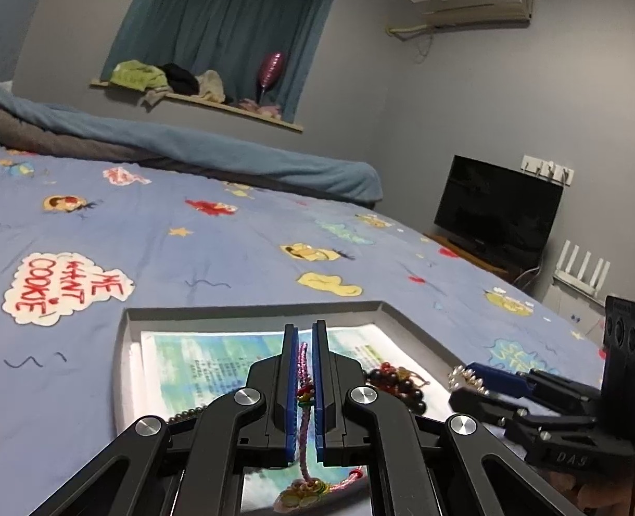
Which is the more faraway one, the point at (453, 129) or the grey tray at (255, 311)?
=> point at (453, 129)
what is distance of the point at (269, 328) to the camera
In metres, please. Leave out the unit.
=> 0.318
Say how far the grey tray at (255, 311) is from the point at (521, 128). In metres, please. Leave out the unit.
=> 1.933
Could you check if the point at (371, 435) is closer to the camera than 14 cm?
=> Yes.
